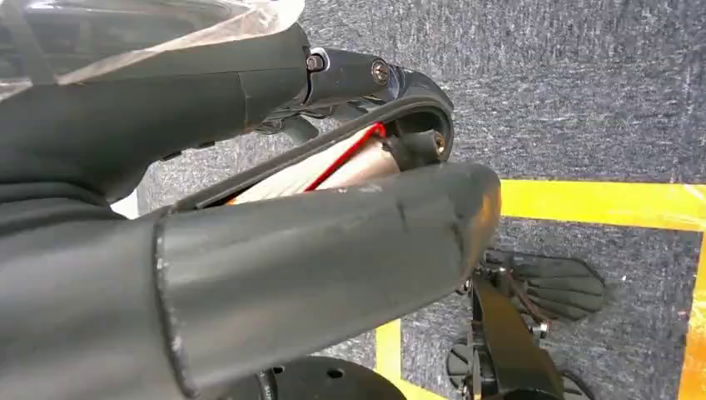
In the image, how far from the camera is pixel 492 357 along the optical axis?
0.30m

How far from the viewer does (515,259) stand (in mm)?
572

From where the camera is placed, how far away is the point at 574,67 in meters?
0.50

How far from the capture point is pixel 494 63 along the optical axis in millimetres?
567

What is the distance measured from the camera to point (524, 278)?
564 millimetres

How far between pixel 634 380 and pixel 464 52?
0.54m

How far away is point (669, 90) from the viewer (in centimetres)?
44.5

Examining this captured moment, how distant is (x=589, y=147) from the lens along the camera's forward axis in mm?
500

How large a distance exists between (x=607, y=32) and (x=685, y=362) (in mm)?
440

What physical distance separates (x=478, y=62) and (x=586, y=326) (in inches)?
17.07

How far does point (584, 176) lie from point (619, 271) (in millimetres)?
138

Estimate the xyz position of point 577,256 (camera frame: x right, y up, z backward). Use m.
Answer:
(0.327, -0.078, -0.521)

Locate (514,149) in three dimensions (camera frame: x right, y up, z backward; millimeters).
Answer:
(252, 82, -562)

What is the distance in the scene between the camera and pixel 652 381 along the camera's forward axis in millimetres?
482

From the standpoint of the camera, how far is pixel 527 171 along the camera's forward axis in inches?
21.80

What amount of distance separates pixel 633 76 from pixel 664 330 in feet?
1.10

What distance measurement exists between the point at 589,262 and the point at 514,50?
0.33 meters

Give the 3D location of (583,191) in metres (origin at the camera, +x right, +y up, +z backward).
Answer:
(0.328, 0.016, -0.510)
